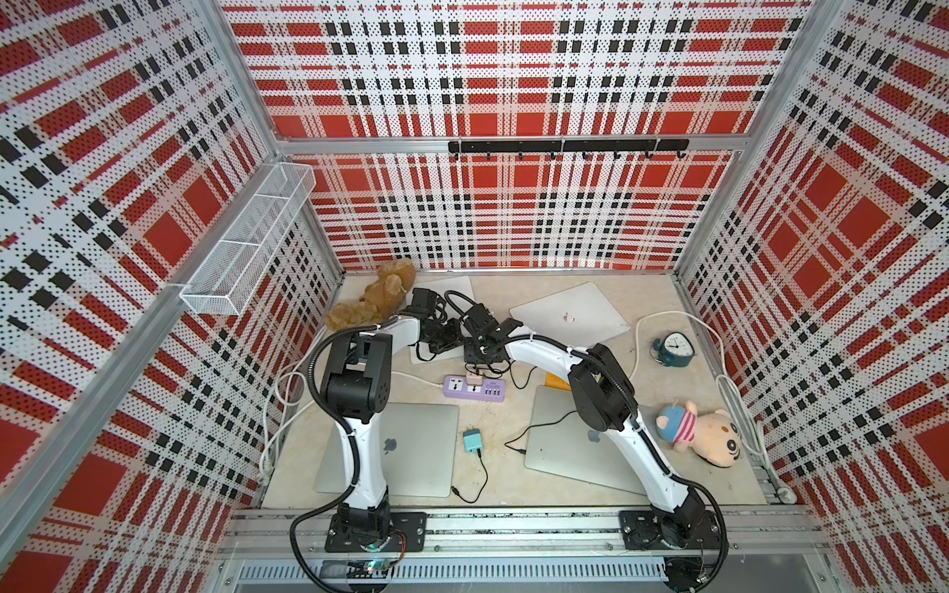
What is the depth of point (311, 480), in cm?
81.8
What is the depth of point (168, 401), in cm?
63.1
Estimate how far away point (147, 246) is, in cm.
59.2
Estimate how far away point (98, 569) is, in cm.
51.7
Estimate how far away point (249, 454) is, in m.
0.833
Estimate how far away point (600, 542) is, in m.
0.742
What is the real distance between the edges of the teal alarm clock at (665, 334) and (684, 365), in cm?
9.5
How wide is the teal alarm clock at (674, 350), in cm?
10.1
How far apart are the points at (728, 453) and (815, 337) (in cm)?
30.4
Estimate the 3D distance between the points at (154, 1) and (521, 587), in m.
1.232
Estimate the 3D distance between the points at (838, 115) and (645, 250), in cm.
57.9
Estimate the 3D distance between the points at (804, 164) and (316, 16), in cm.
105.9
